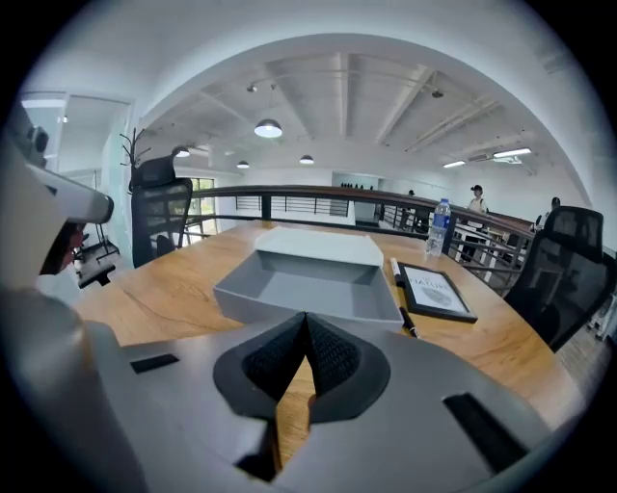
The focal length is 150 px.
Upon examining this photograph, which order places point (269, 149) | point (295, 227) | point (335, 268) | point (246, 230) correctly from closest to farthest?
point (335, 268) → point (246, 230) → point (295, 227) → point (269, 149)

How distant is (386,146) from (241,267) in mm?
6405

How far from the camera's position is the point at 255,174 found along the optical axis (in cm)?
601.1

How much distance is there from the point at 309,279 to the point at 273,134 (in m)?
3.06

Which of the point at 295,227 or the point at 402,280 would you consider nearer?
the point at 402,280

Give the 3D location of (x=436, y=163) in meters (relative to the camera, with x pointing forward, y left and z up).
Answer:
(4.140, -4.906, 3.132)

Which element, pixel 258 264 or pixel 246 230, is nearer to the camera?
pixel 258 264

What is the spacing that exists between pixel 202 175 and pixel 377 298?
6717 millimetres

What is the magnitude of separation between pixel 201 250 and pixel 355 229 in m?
0.80

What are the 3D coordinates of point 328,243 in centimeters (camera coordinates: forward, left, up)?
(32.0, -4.2, 0.2)

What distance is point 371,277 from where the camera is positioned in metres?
0.27

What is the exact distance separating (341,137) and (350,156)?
81.8 centimetres

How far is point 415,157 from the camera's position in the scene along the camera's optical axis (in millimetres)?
4344

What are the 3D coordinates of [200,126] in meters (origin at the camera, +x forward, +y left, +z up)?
(3.231, 3.505, 3.765)

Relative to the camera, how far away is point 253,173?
6015mm

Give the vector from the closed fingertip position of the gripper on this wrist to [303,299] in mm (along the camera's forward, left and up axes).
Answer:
(134, 4, -44)

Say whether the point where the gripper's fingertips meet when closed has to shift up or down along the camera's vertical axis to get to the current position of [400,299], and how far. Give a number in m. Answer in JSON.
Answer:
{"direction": "down", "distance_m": 0.058}

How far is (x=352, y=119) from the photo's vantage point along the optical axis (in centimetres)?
373.4

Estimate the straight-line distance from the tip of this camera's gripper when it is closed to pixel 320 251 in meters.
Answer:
0.18

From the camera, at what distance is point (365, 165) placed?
16.397 feet

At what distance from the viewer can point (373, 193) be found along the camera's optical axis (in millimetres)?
794

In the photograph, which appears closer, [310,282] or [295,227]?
[310,282]

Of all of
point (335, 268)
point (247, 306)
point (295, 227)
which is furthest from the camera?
point (295, 227)

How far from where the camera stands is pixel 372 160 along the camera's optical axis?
4856 mm

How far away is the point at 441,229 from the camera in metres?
0.45

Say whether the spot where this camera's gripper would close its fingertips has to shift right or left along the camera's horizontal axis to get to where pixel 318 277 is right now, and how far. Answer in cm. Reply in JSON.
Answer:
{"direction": "right", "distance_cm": 2.6}

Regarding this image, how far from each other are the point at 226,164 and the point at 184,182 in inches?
240.69
